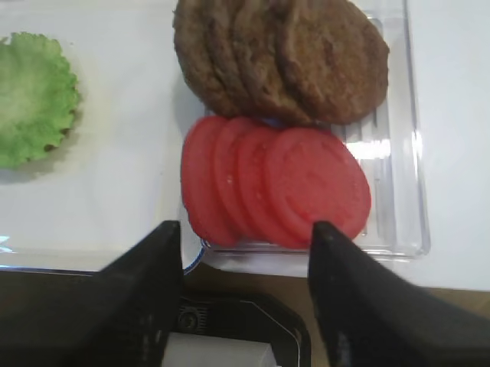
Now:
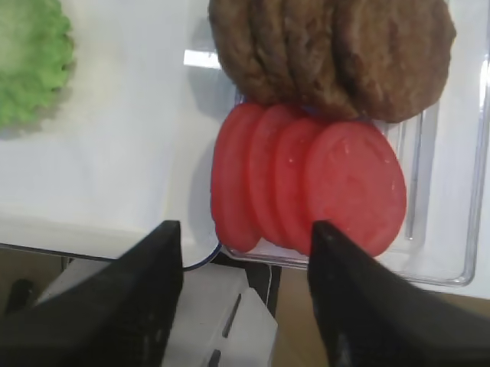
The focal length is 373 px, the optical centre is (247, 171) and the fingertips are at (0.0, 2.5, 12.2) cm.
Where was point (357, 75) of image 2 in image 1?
[298, 80]
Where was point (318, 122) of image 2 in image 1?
[278, 130]
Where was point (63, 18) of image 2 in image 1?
[70, 74]
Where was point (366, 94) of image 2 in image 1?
[309, 97]
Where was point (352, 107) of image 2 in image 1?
[303, 113]
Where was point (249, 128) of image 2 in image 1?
[214, 133]
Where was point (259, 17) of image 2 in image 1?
[213, 41]
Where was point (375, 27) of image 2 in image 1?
[310, 44]
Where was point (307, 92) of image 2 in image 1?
[259, 98]
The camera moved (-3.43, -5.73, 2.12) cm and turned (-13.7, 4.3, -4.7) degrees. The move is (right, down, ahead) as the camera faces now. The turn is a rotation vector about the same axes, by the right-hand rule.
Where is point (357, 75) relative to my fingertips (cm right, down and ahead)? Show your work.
Same point in image 1: (298, 80)
Lens distortion: small
Corrected for the turn = (298, 80) rotated by (13.7, -4.3, 4.7) degrees = (285, -17)
Parallax in y = -17 - 75 = -92 px
Pixels from centre = -17 - 171 = -188 px
Depth = (focal length * move down - pixels from centre * move ahead) / parallax = (373 * (-5.73) - (-188) * 2.12) / (-92) = (-2137.29 - (-398.56)) / (-92) = -1738.73 / (-92) = 18.9 cm
Right of the camera = (x - centre x) * depth / focal length = (357 - 247) * 18.9 / 373 = 5.6 cm
Down from the camera = (y - centre y) * depth / focal length = (75 - 171) * 18.9 / 373 = -4.9 cm
Offset = (right, down, depth) - fingertips = (5.6, -4.9, 18.9) - (0.0, 2.5, 12.2) = (5.6, -7.4, 6.7) cm
Between the fingers? no
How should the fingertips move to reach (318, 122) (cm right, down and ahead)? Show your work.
Same point in image 1: (278, 130)
Lens distortion: small
Corrected for the turn = (278, 130) rotated by (13.7, -4.3, 4.7) degrees = (258, 38)
Parallax in y = 38 - 122 = -84 px
Pixels from centre = 38 - 171 = -133 px
Depth = (focal length * move down - pixels from centre * move ahead) / parallax = (373 * (-5.73) - (-133) * 2.12) / (-84) = (-2137.29 - (-281.96)) / (-84) = -1855.33 / (-84) = 22.1 cm
Right of the camera = (x - centre x) * depth / focal length = (318 - 247) * 22.1 / 373 = 4.2 cm
Down from the camera = (y - centre y) * depth / focal length = (122 - 171) * 22.1 / 373 = -2.9 cm
Offset = (right, down, depth) - fingertips = (4.2, -2.9, 22.1) - (0.0, 2.5, 12.2) = (4.2, -5.4, 9.9) cm
Between the fingers? no
